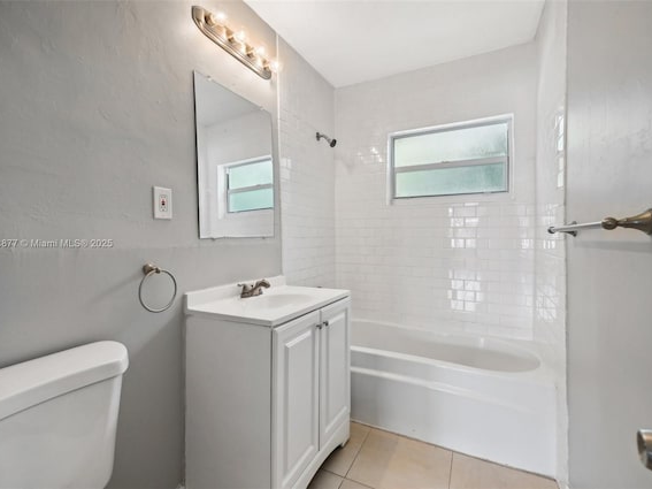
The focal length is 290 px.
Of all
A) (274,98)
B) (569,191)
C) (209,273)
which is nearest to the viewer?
(569,191)

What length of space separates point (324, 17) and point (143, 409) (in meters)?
2.32

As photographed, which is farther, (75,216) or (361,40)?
(361,40)

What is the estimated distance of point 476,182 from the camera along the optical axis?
2331 millimetres

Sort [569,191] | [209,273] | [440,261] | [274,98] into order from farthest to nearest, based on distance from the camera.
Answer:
1. [440,261]
2. [274,98]
3. [209,273]
4. [569,191]

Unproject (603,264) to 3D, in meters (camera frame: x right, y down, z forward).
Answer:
(0.78, 0.05, 0.80)

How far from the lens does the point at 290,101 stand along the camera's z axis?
215cm

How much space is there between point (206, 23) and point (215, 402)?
1786 millimetres

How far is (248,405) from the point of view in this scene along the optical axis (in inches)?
46.8

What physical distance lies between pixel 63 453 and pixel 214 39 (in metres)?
1.77

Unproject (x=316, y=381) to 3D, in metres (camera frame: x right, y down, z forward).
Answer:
(-0.04, 0.65, 1.40)

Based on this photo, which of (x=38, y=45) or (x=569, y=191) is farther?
(x=569, y=191)

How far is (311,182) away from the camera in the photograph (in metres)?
2.42

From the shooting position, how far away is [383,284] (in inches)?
104

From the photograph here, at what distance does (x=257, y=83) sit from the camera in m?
1.83

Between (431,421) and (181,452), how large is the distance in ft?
4.39

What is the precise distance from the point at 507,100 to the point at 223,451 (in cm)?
279

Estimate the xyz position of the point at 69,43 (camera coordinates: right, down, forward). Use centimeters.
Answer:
(-86, -67, 101)

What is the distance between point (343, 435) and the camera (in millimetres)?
1654

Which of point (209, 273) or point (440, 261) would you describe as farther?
point (440, 261)

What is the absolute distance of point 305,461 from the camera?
133cm

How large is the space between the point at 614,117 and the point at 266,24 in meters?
1.97

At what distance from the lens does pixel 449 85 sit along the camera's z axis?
233cm
